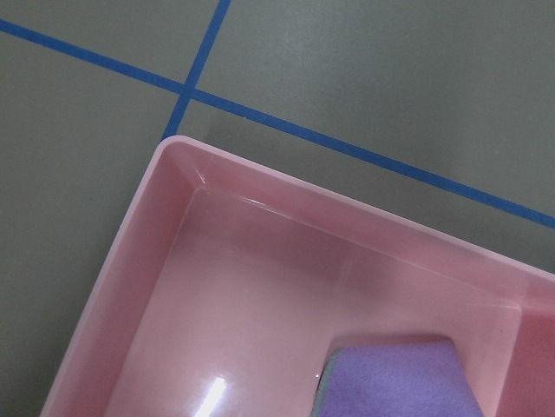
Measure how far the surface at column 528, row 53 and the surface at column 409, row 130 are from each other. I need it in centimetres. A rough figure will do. 15 cm.
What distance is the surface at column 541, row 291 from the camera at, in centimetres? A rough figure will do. 28 cm.
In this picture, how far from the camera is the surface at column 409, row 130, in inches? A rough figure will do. 14 in.
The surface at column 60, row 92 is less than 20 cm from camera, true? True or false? False.
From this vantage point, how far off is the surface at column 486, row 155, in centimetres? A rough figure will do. 37 cm.
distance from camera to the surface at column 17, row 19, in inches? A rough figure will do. 14 in.
